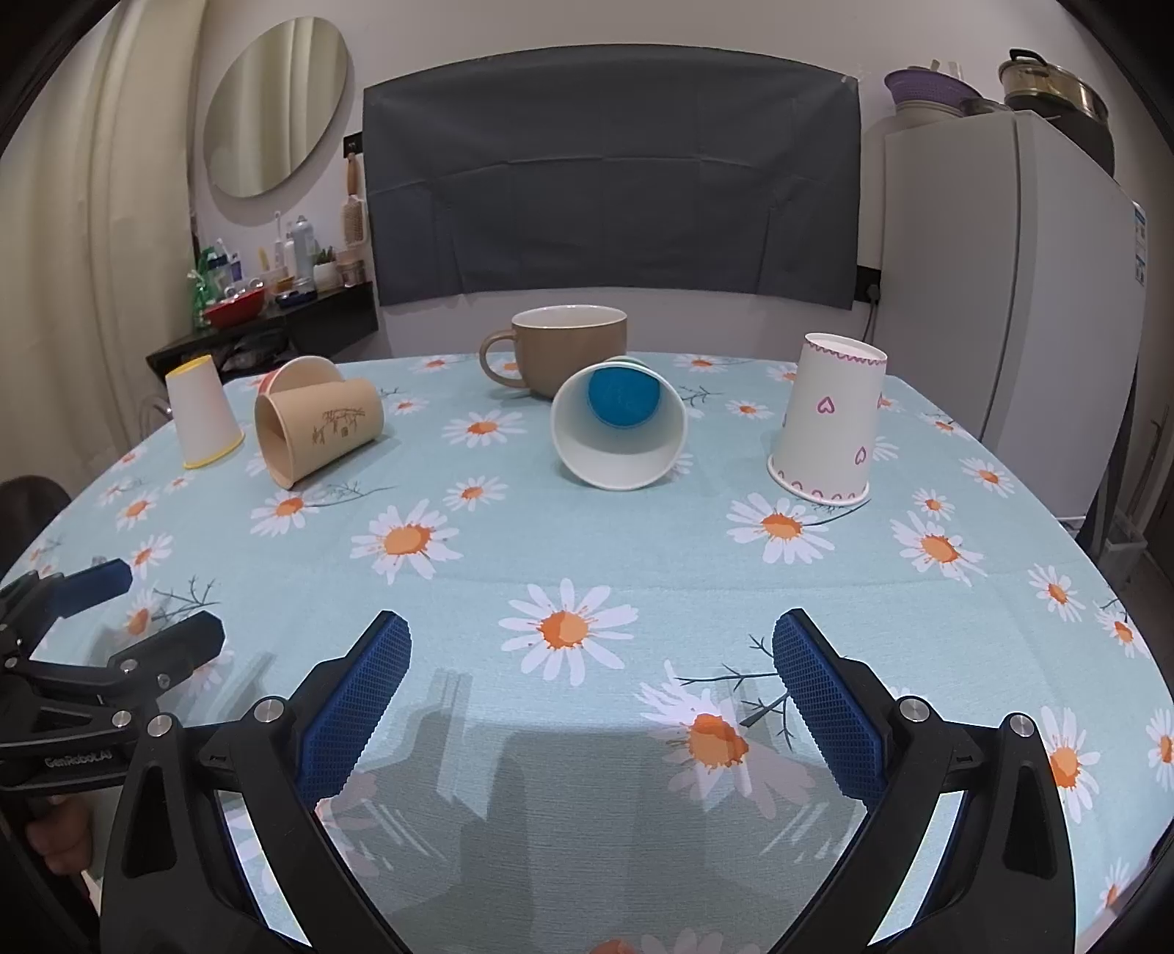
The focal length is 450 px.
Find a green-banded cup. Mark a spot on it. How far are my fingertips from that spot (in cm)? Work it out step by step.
Where the fingertips would meet: pixel (589, 612), depth ≈ 12.9 cm
Green-banded cup: pixel (620, 434), depth ≈ 29.5 cm
Ahead = object depth - fingertip depth = 29.5 - 12.9 = 16.6 cm
Right of the fingertips ≈ 2.2 cm
Down from the fingertips ≈ -7.1 cm
Distance = √(ahead² + right² + down²) = √(16.6² + 2.2² + (-7.1)²) = 18.2 cm
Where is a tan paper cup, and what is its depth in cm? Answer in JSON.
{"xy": [315, 428], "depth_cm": 25.9}
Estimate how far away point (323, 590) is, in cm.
19.1
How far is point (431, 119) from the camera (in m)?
0.73
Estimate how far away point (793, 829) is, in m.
0.10
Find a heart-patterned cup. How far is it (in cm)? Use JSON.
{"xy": [829, 417], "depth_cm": 22.6}
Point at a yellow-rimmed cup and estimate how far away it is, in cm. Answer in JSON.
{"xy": [200, 414], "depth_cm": 29.4}
